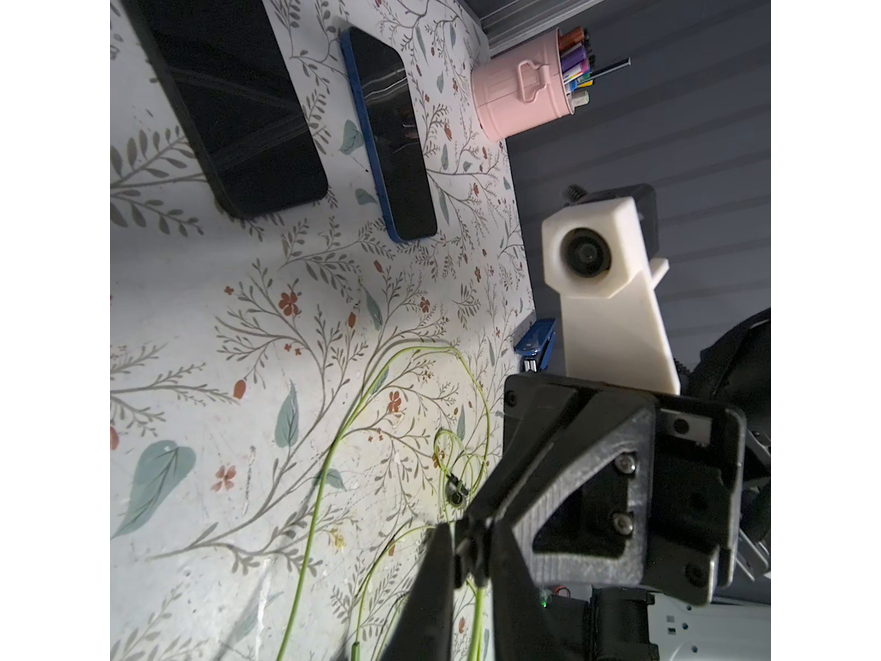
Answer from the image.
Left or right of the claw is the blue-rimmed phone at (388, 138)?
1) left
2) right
1)
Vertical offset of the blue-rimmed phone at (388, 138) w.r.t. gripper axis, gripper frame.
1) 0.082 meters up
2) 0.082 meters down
1)
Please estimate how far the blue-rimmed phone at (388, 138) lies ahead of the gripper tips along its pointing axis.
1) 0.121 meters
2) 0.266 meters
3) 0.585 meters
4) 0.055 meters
2)
